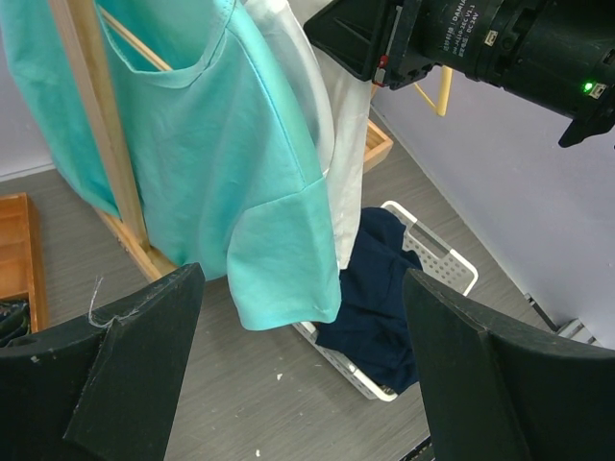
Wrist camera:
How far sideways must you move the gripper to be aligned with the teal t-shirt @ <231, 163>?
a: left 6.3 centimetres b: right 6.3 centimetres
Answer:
a
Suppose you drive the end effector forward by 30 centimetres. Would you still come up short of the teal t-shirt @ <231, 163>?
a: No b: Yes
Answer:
a
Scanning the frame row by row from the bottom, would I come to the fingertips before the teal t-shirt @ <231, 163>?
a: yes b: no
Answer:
a
